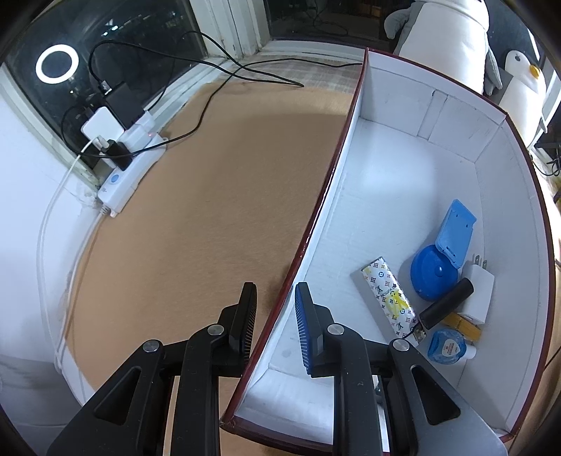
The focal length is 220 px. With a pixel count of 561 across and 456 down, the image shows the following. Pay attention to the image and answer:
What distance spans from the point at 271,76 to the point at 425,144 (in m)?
0.276

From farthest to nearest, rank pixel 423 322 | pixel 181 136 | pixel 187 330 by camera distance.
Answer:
pixel 181 136 > pixel 187 330 > pixel 423 322

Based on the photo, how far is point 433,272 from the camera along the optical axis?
142 mm

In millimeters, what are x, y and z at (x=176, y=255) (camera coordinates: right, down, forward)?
(-98, 22, 196)

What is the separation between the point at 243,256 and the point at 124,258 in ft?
0.485

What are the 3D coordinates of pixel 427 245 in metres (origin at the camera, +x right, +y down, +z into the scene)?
(0.140, 0.011, 0.166)

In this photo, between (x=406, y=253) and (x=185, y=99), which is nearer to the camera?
(x=406, y=253)

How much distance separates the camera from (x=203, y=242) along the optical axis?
19.8 cm

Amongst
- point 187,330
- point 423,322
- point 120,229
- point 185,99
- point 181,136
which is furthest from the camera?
point 185,99

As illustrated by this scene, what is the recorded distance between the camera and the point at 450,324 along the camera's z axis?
12.5cm

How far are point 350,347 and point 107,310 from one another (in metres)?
0.255

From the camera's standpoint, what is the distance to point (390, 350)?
0.062 m

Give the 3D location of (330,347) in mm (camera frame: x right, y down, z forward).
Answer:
(20, 42, 70)

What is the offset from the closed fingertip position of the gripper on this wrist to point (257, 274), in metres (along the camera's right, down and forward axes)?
(-0.016, 0.000, 0.049)

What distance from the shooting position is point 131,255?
204 millimetres

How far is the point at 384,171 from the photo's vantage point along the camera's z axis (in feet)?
0.659

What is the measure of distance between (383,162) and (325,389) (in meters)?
0.225

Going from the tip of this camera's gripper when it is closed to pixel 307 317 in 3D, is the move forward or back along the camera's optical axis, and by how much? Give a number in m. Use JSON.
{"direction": "back", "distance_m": 0.045}

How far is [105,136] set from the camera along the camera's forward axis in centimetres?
19.4

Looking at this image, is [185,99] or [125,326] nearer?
[125,326]

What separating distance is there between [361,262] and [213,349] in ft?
0.455

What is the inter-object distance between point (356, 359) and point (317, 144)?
22.1cm

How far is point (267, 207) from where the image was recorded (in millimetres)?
203

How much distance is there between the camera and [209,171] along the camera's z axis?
233 millimetres

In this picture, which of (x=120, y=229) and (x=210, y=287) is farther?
(x=120, y=229)

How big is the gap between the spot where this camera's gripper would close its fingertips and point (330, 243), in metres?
0.071

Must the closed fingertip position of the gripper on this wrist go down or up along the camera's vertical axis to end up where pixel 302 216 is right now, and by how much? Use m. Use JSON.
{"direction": "up", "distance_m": 0.050}
